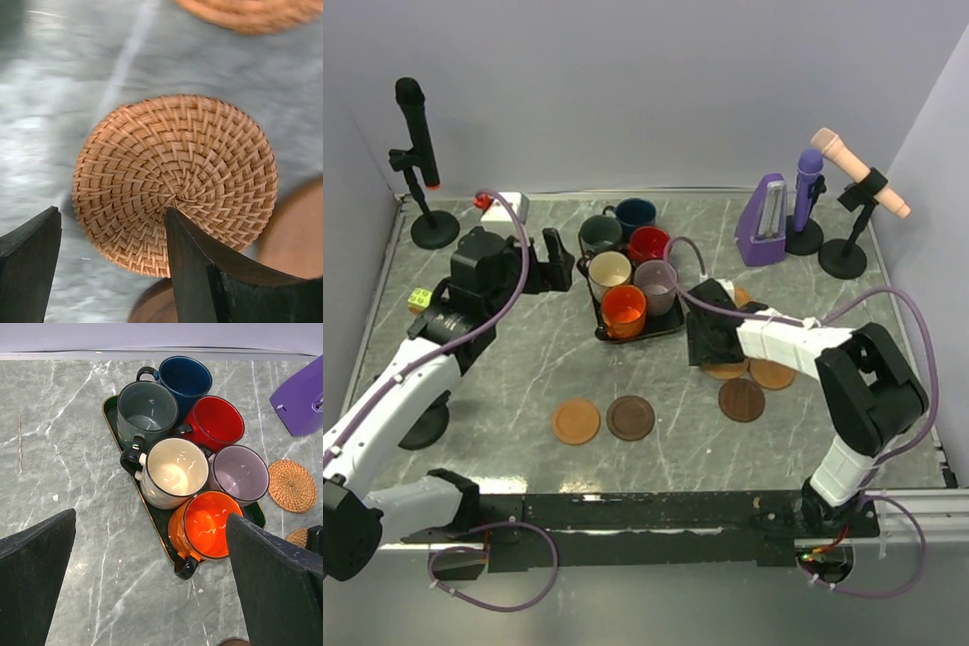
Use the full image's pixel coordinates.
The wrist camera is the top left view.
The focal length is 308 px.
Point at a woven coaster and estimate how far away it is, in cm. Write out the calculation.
Location: (176, 182)
Endpoints: (77, 216), (270, 145)
Apparent span = √((270 − 77)² + (216 − 145)²) = 206 px
Physical span ≈ 9.6 cm
Depth = focal length × physical span / apparent span = 308 × 9.6 / 206 = 14.4 cm
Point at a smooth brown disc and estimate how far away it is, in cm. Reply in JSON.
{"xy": [317, 225], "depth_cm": 15.4}
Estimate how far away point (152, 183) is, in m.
0.142
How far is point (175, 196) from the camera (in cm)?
14.4
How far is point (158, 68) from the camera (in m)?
0.131
